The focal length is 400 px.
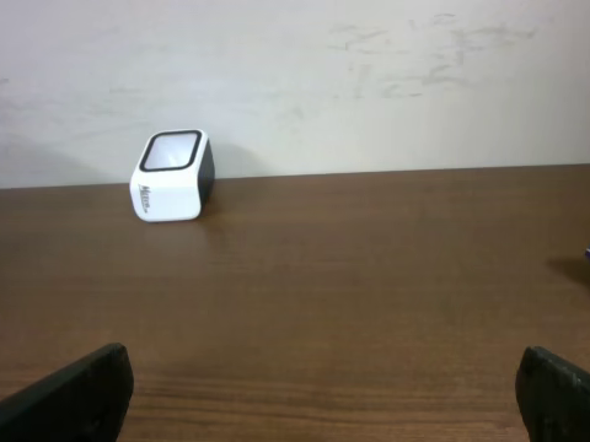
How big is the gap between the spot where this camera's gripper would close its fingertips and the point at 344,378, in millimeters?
216

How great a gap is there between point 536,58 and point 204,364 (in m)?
0.543

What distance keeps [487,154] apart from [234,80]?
0.388 m

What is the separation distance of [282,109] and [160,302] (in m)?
0.329

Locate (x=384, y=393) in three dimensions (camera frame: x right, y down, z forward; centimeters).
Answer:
(6.3, 12.2, 27.7)

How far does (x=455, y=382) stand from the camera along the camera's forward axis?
0.908 ft

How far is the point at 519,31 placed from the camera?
491 mm

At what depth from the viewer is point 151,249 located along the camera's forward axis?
1.597 feet

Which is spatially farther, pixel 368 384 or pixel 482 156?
pixel 482 156

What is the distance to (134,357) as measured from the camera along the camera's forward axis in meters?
0.338

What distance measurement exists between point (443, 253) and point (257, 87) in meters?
0.350

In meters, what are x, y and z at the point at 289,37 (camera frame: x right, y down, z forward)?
(-0.007, -0.248, 0.537)

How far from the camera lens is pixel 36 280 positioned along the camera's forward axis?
457 millimetres

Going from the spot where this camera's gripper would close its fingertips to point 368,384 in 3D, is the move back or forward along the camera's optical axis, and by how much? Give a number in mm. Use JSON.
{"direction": "forward", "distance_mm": 190}

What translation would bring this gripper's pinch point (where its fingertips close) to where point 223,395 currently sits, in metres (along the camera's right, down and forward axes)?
(-0.058, 0.093, 0.198)

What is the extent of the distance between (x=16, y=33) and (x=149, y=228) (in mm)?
347

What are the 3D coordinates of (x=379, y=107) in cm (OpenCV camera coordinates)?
(12.2, -16.4, 56.7)

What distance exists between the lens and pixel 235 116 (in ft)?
1.978

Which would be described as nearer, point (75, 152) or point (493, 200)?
point (493, 200)

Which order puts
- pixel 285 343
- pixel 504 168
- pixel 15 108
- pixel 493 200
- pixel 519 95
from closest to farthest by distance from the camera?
pixel 285 343 → pixel 493 200 → pixel 519 95 → pixel 504 168 → pixel 15 108

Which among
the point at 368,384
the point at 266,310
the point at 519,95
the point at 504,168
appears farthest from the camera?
the point at 504,168

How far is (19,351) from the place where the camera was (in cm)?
36.2

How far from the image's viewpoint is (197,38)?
0.555 meters

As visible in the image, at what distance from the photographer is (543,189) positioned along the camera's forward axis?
0.509 m

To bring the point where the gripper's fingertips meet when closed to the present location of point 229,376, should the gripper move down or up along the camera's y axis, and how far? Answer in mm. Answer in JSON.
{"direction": "down", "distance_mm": 84}

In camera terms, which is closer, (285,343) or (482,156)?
(285,343)

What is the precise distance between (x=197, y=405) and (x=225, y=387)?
0.074 ft
